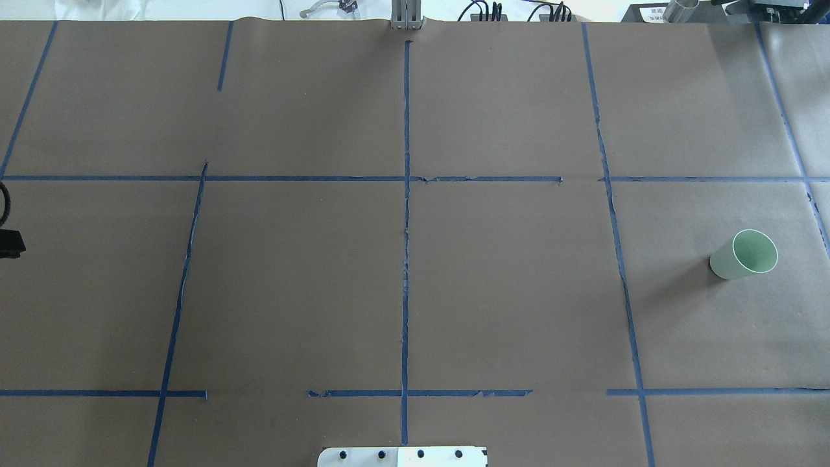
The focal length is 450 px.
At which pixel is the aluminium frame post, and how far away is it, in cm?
(406, 13), 99.1 cm
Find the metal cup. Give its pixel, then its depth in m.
(674, 11), 1.076 m
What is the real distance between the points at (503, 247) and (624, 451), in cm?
38.7
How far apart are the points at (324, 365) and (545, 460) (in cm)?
38.9
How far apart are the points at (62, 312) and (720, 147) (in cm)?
129.0
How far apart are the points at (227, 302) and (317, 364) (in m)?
0.20
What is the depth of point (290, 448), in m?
0.73
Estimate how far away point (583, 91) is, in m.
0.98
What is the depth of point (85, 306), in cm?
79.8
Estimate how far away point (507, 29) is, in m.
1.03
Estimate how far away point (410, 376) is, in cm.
76.4
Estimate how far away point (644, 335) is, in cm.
79.2
